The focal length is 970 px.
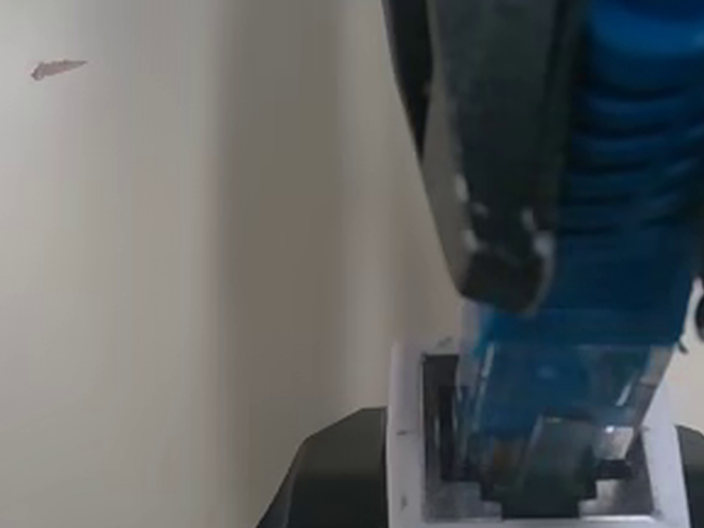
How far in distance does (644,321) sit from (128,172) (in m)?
0.085

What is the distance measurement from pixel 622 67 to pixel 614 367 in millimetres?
19

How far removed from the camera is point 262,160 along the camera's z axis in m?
0.129

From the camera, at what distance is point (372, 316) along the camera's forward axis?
0.116m

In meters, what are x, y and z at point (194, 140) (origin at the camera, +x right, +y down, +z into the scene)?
(-0.020, -0.016, 0.130)

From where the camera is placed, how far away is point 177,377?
111mm

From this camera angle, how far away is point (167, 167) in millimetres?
128

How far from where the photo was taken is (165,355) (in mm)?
113

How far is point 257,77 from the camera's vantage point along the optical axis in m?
0.136

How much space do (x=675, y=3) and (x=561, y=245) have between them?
1.4 centimetres

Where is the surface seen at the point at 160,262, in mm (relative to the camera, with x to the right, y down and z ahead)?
(-23, 0, 120)

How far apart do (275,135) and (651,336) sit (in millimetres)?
82

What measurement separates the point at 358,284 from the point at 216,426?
25 mm

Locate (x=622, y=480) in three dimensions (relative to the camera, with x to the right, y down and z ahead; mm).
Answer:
(19, 15, 66)

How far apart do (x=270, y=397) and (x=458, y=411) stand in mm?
45

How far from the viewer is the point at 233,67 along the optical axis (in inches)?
5.41

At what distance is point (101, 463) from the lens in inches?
4.15

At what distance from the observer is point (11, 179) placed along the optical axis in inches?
4.98
